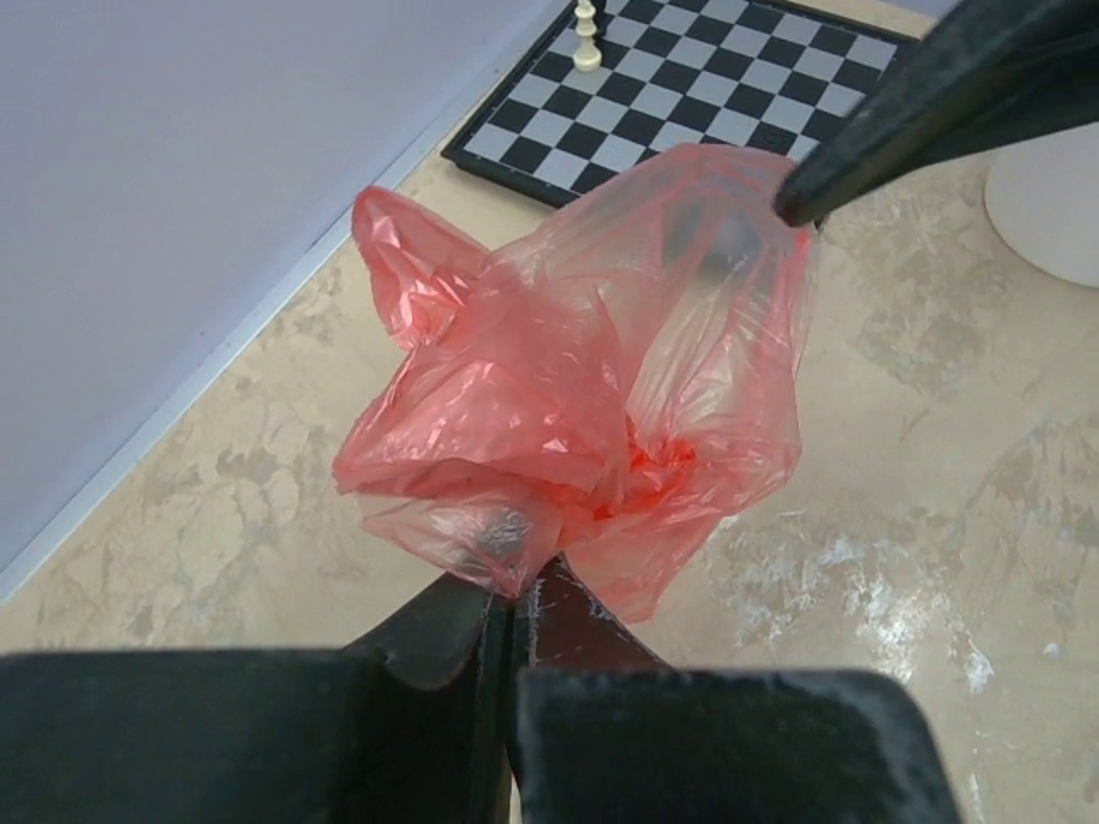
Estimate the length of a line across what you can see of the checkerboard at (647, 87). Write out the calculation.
Physical size ≈ 40.6 cm
Endpoints: (469, 122), (903, 37)
Size in the image = √((903 - 469)² + (122 - 37)²) = 442 px
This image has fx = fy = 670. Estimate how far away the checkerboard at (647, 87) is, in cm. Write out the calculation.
Depth = focal length · physical size / size in the image = 670 · 40.6 / 442 = 61.5 cm
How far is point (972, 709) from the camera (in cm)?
39.3
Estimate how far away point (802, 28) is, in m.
0.62
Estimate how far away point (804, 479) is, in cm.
46.0
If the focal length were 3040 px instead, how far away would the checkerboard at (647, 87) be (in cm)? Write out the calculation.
Depth = focal length · physical size / size in the image = 3040 · 40.6 / 442 = 279.2 cm
